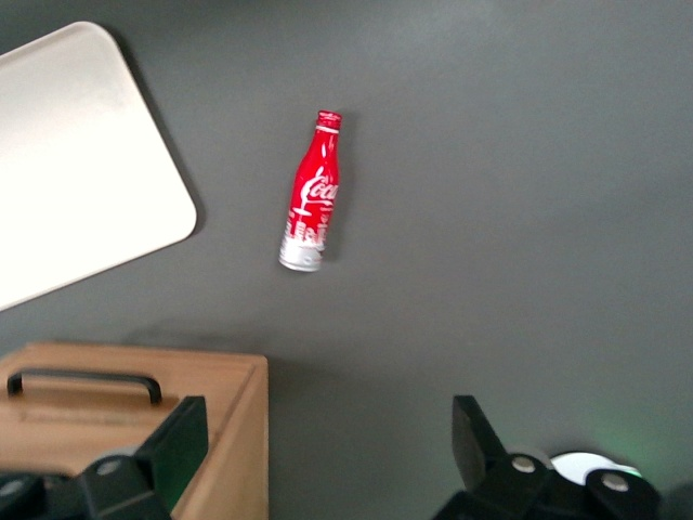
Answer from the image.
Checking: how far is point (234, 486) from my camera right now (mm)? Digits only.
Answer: 439
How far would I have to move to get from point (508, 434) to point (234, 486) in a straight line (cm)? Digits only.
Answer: 39.9
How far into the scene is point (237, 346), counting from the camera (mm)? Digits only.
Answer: 581
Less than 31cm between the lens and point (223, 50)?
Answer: No
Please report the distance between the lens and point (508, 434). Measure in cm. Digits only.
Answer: 61.5
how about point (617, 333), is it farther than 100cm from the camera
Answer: No
